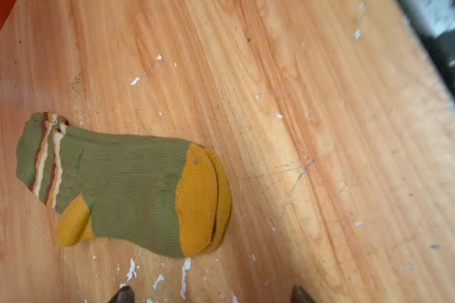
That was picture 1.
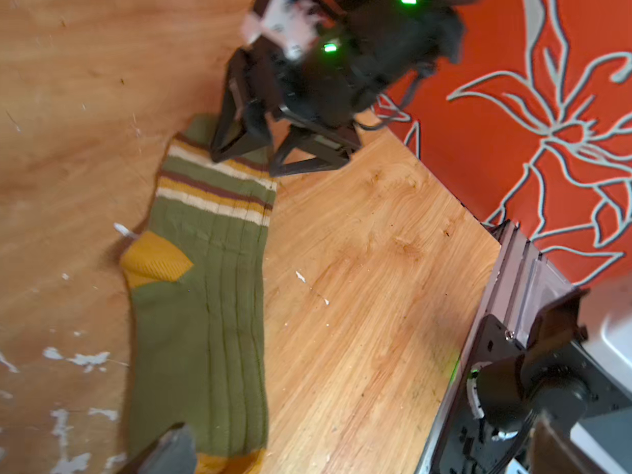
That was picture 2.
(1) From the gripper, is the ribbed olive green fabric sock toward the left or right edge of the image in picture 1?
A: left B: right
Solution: A: left
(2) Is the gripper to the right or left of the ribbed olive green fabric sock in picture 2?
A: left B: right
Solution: B: right
